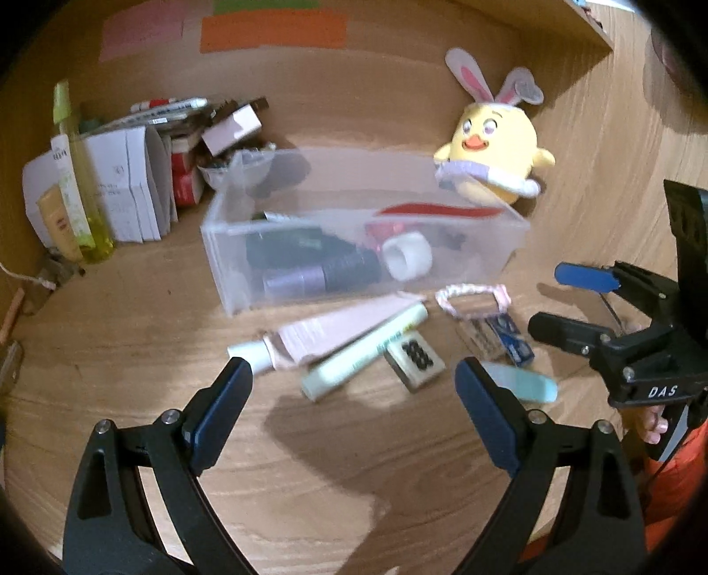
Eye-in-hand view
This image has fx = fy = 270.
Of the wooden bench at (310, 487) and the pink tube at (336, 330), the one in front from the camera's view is the wooden bench.
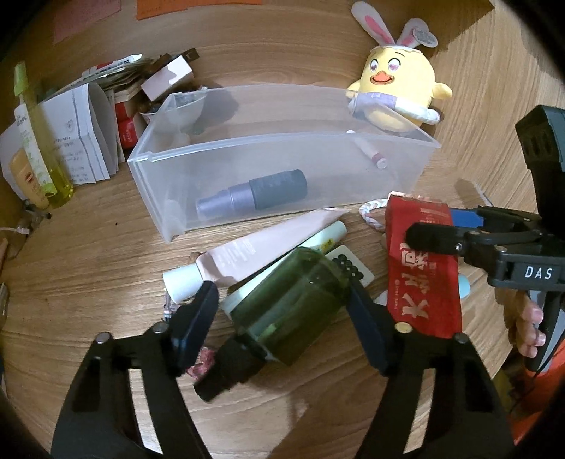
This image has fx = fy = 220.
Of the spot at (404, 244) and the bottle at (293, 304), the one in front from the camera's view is the bottle at (293, 304).
